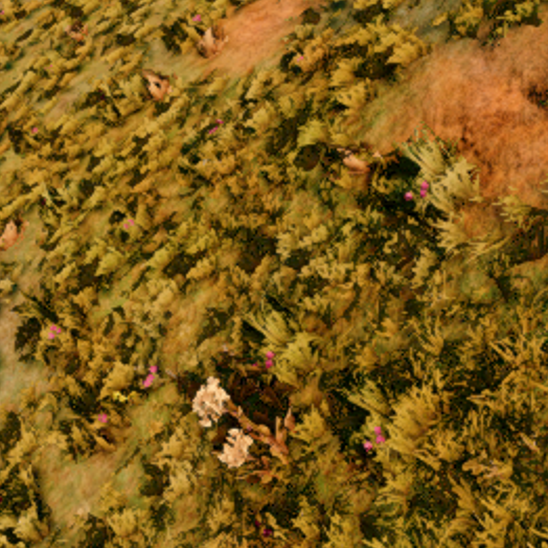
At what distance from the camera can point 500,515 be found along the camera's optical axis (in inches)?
142

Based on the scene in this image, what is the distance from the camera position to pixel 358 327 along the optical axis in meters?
4.65

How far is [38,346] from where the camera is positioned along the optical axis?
583cm

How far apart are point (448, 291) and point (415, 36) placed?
2288 mm

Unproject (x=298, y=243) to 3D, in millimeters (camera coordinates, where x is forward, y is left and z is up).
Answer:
(5239, -145, 256)

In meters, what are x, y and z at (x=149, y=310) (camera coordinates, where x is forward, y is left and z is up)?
(5.80, 1.08, -0.30)

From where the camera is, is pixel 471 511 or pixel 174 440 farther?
pixel 174 440

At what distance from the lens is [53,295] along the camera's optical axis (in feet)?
20.5

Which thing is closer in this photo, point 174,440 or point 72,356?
point 174,440

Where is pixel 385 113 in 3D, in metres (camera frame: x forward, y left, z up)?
(5.43, -0.85, 1.28)

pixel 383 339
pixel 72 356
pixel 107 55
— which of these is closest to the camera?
pixel 383 339

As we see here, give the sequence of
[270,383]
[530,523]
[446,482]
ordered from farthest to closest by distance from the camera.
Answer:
[270,383] → [446,482] → [530,523]

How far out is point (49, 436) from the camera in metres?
5.56

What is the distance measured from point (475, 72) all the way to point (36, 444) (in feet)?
14.5

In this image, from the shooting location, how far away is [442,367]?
404 cm

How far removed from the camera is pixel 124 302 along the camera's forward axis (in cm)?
599

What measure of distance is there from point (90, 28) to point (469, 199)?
6.70 meters

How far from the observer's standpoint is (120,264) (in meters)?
6.16

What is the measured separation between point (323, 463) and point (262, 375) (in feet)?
2.07

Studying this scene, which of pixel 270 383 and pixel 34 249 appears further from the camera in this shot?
pixel 34 249

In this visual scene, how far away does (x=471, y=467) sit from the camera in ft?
12.2

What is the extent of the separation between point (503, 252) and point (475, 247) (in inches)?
6.1

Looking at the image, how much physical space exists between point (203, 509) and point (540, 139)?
10.2 feet
